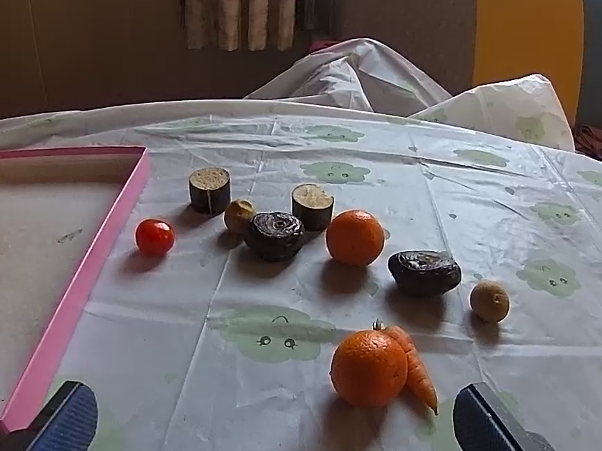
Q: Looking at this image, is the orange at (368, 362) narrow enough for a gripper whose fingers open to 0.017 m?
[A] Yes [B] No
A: B
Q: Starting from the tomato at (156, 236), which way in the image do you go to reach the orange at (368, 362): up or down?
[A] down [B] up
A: A
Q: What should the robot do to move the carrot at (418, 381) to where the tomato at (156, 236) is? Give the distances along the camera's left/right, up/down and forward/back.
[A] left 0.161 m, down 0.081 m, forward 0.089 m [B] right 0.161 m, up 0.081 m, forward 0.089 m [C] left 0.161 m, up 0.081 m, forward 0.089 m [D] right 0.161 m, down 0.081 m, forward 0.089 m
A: C
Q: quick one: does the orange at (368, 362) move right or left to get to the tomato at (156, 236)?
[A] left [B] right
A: A
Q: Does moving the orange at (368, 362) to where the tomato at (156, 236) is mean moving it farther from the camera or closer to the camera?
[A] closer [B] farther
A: B
